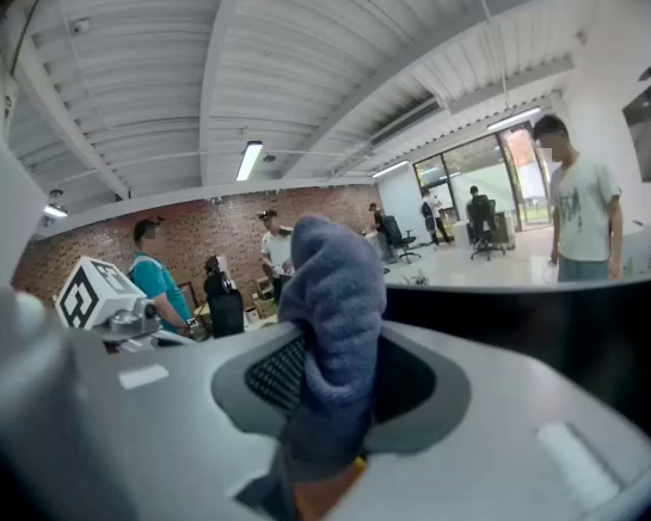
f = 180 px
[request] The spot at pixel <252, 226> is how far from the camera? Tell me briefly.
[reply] The depth of the spot at pixel <252, 226> is 381.2 cm.
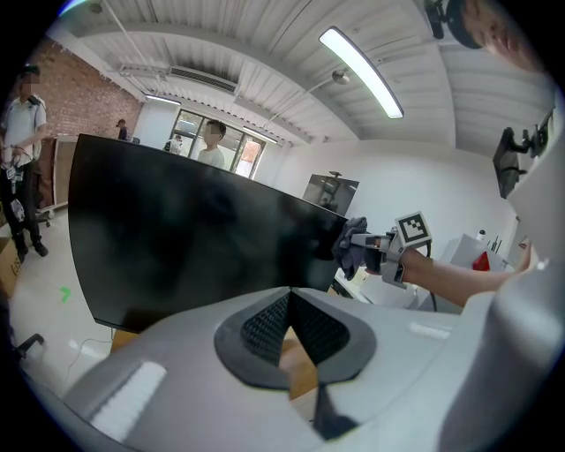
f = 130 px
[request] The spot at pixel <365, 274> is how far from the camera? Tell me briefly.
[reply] The depth of the spot at pixel <365, 274> is 97.5 cm.
